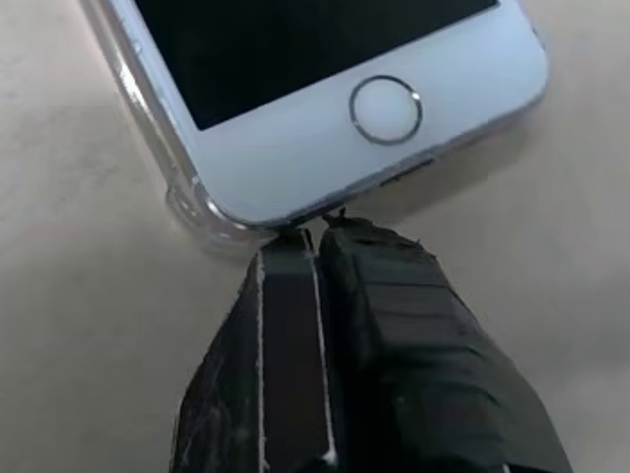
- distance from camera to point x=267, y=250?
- 8.4 centimetres
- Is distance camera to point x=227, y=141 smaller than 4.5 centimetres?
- no
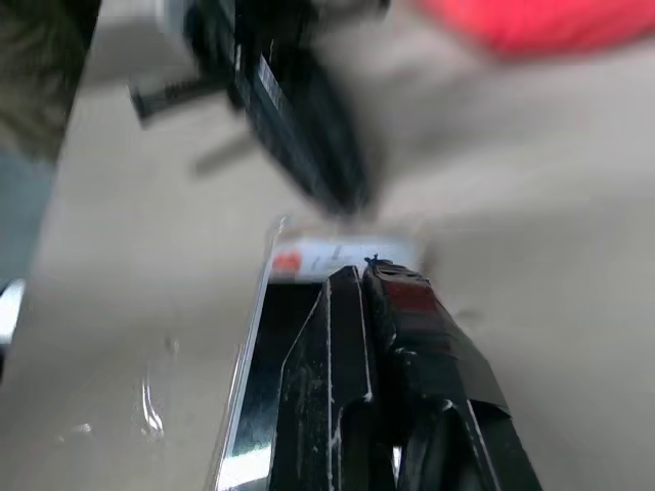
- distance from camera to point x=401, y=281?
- 7.8 centimetres
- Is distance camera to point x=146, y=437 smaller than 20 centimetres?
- yes
